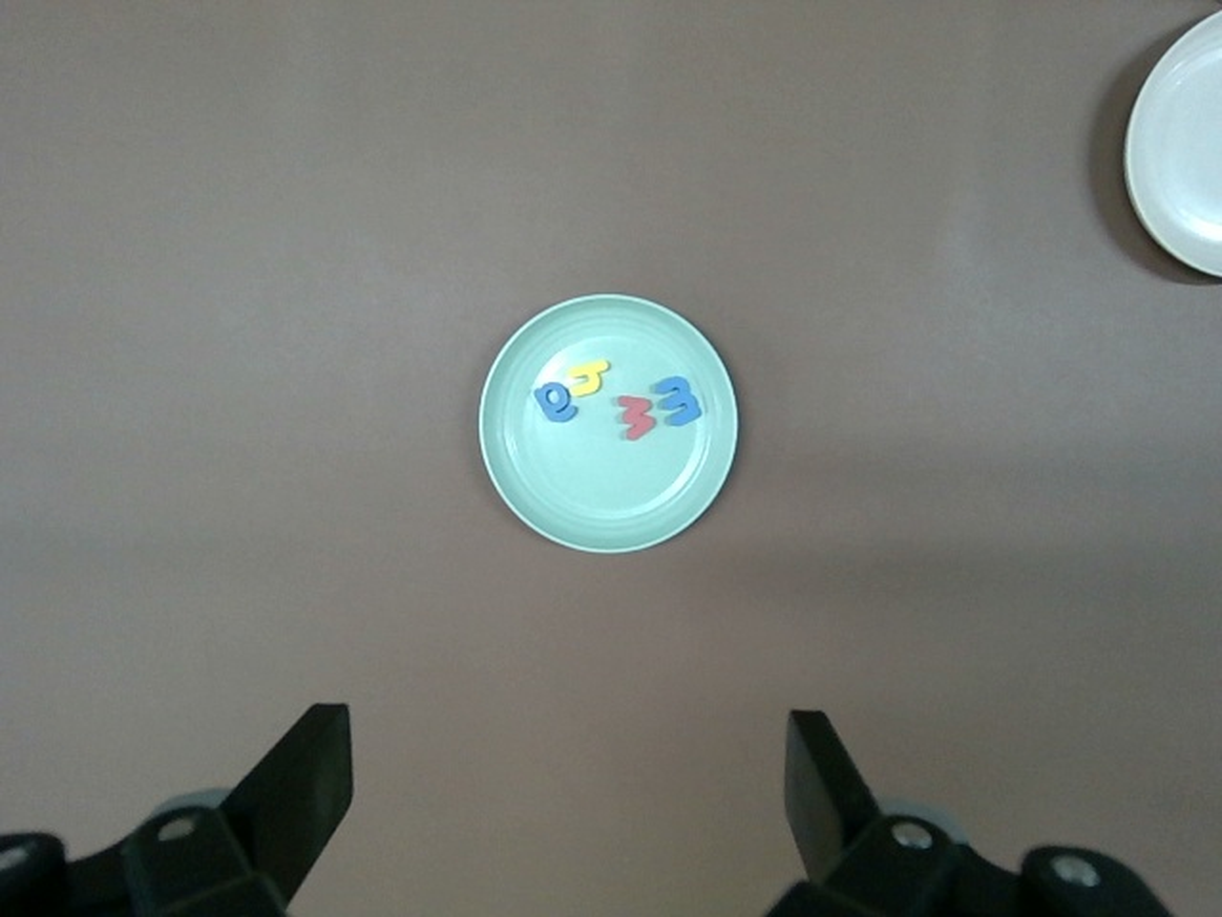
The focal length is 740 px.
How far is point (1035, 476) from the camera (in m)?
0.594
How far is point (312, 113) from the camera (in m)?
0.573
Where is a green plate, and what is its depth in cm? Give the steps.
Location: (602, 509)
Edge pixels: (478, 424), (737, 424)
Size in pixels = 737 − 478 = 259 px
Real size ≈ 20.1 cm
Distance from the camera = focal length × real size / size in pixels = 740 × 20.1 / 259 = 57.4 cm
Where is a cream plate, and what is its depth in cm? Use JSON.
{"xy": [1182, 136], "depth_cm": 55.5}
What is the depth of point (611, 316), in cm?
57.2
